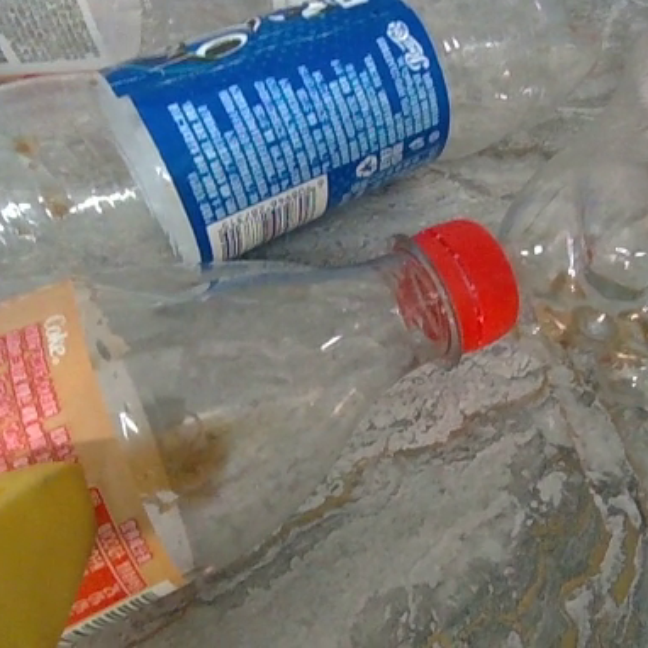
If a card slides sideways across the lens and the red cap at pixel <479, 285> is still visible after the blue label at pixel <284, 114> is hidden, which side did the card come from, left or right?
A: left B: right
A: left
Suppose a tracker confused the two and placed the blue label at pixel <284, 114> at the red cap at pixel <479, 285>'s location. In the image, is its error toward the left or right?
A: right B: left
A: right
